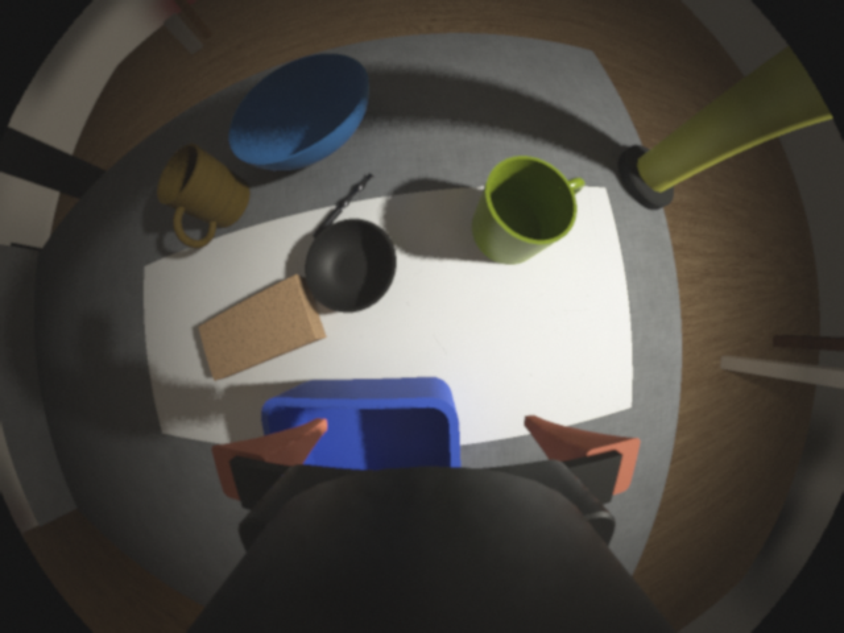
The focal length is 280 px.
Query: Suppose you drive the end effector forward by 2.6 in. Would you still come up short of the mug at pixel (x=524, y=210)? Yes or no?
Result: yes
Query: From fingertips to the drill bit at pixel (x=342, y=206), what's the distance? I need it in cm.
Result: About 23.1 cm.
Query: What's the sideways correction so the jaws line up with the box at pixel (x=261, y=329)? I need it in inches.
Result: It's 6.3 in left.
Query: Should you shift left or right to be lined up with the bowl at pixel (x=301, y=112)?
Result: The answer is left.
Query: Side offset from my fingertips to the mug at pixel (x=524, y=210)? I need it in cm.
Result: 10.3 cm right.
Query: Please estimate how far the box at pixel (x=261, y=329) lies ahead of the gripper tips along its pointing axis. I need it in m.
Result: Roughly 0.110 m ahead of the tips.
